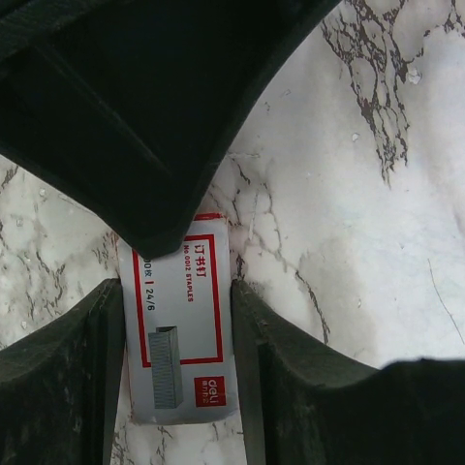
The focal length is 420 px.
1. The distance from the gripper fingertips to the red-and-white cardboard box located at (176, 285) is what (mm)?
12 millimeters.
